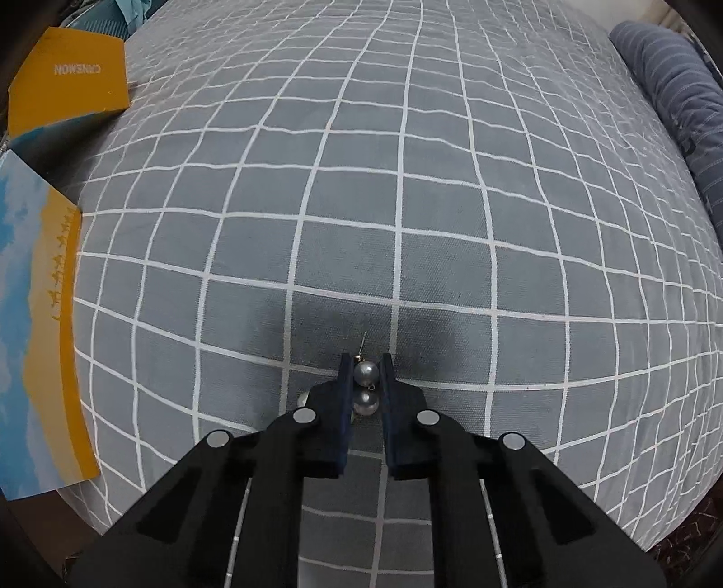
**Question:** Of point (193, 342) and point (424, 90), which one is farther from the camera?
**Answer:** That's point (424, 90).

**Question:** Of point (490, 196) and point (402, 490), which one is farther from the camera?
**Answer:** That's point (490, 196).

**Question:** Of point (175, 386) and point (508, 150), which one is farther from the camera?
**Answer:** That's point (508, 150).

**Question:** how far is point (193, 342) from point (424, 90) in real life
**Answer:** approx 23.9 cm

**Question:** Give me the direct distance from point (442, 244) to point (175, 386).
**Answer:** Estimated: 15.9 cm.

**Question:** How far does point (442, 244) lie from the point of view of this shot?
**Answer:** Close to 13.5 cm.

